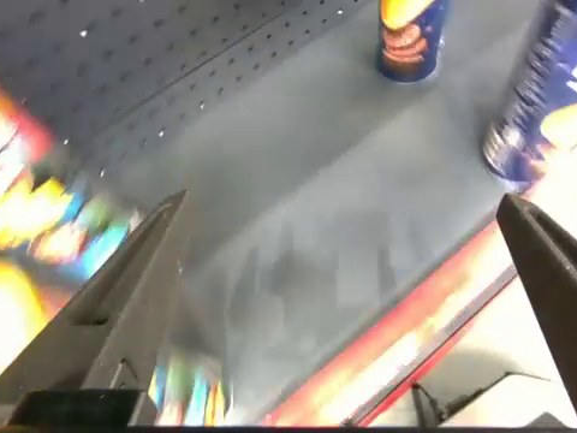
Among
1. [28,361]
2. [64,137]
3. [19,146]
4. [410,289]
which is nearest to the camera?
[28,361]

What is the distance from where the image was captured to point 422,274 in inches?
12.40

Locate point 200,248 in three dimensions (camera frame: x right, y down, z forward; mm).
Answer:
(-81, 30, 371)

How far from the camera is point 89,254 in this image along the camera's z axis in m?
0.315

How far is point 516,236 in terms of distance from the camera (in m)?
0.109

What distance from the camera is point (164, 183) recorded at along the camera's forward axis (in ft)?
1.364

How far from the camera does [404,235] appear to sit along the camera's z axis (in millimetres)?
334

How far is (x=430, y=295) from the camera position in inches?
12.09

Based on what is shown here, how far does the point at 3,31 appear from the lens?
12.09 inches

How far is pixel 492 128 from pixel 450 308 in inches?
6.42

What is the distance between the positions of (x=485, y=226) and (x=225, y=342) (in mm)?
238

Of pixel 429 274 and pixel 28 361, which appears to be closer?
pixel 28 361

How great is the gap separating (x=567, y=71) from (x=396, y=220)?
0.166 meters

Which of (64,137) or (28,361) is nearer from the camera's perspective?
(28,361)

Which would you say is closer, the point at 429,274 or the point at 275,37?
the point at 429,274

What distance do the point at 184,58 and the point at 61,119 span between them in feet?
0.414

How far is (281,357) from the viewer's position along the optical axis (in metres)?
0.309

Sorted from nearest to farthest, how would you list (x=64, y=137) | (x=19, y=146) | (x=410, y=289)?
(x=19, y=146) < (x=410, y=289) < (x=64, y=137)

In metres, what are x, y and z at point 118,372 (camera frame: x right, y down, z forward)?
(-0.032, 0.030, 0.076)

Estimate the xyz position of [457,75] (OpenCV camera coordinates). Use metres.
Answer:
(0.175, -0.147, 0.397)

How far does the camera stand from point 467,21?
1.402ft

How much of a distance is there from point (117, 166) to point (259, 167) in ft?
0.505

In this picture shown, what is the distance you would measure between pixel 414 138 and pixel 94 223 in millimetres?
288
